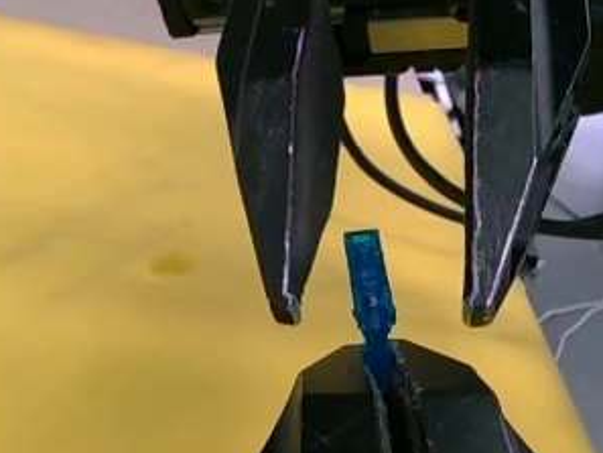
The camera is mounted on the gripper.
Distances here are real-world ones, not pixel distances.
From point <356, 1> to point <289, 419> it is 10.1 centimetres.
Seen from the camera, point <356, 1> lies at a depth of 15.5 centimetres.
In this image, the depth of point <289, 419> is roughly 7.4 centimetres.
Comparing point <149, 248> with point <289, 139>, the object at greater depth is point <149, 248>.
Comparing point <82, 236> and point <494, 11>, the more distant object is point <82, 236>.
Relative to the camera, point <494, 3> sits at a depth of 11.6 centimetres.
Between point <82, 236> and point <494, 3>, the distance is 25.1 centimetres.
